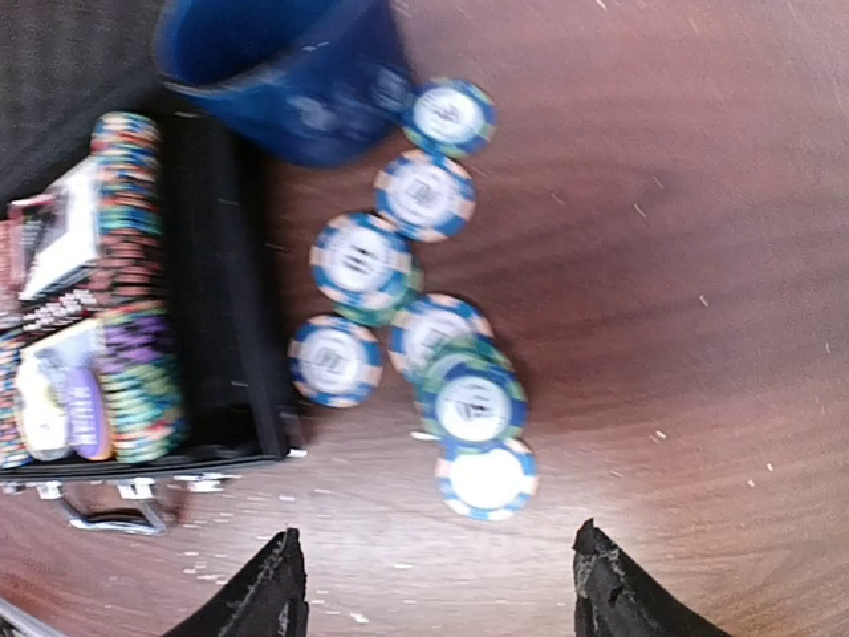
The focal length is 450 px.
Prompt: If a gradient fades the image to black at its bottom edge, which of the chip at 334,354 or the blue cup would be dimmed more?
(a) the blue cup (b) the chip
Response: b

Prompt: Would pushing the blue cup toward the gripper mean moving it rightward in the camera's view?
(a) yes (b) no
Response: a

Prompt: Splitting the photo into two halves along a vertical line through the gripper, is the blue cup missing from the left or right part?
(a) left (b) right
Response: b

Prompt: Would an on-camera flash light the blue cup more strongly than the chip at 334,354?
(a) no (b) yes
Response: b

